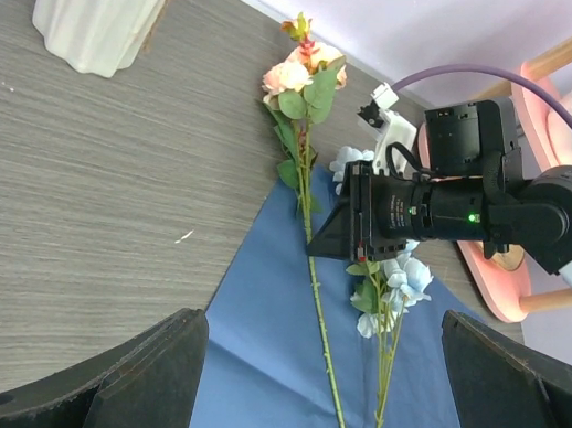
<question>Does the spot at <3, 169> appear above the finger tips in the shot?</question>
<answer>Yes.</answer>
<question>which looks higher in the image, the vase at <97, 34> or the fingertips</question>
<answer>The vase at <97, 34>.</answer>
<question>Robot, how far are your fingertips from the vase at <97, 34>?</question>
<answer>33.4 centimeters.</answer>
